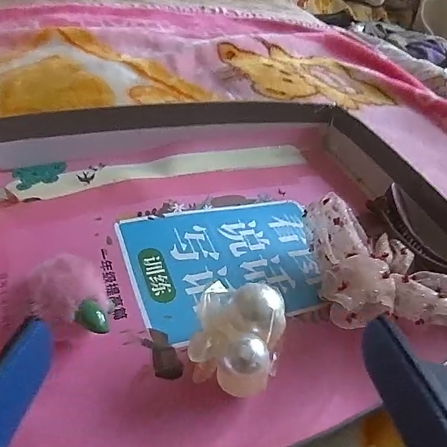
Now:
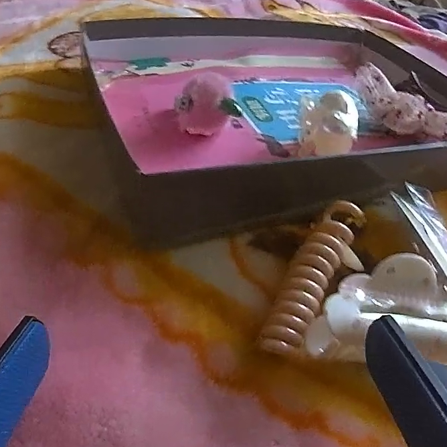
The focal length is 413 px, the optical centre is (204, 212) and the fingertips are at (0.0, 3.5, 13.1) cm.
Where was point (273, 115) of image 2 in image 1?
[177, 286]
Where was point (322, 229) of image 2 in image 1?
out of view
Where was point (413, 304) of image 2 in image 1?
out of view
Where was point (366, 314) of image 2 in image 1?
out of view
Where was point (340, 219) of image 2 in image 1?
out of view
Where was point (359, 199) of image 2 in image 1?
out of view
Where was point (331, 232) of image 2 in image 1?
out of view
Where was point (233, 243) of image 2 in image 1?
out of view
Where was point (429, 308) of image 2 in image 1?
out of view
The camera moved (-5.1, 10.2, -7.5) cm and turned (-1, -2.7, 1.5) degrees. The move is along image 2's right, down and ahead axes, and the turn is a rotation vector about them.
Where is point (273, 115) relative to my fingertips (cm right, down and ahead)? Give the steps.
Match in image 1: (177, 286)
Lens distortion: small
Corrected for the turn = (177, 286) rotated by (1, 2.7, -1.5) degrees = (198, 279)
Parallax in y = 279 − 115 = 164 px
Pixels from centre = 279 − 212 = 67 px
Depth = (focal length × move down − pixels from centre × move ahead) ÷ parallax = (413 × 10.2 − 67 × (-7.5)) ÷ 164 = (4212.6 − (-502.5)) ÷ 164 = 4715.1 ÷ 164 = 28.8 cm
Right of the camera ≈ 5.0 cm
Down from the camera ≈ -6.9 cm
From the fingertips = (right, down, depth) − fingertips = (5.0, -6.9, 28.8) − (0.0, 3.5, 13.1) = (5.0, -10.4, 15.7) cm
Between the fingers? no
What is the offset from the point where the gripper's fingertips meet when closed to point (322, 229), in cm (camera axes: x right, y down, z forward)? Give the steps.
Match in image 1: out of view, so can't triangulate
Depth by eye ≈ 17.0 cm
Right of the camera = (x − centre x) × depth ÷ focal length = (322 − 204) × 17.0 ÷ 413 = 4.9 cm
Down from the camera = (y − centre y) × depth ÷ focal length = (229 − 212) × 17.0 ÷ 413 = 0.7 cm
From the fingertips = (right, down, depth) − fingertips = (4.9, 0.7, 17.0) − (0.0, 3.5, 13.1) = (4.9, -2.8, 3.9) cm
Between the fingers? no
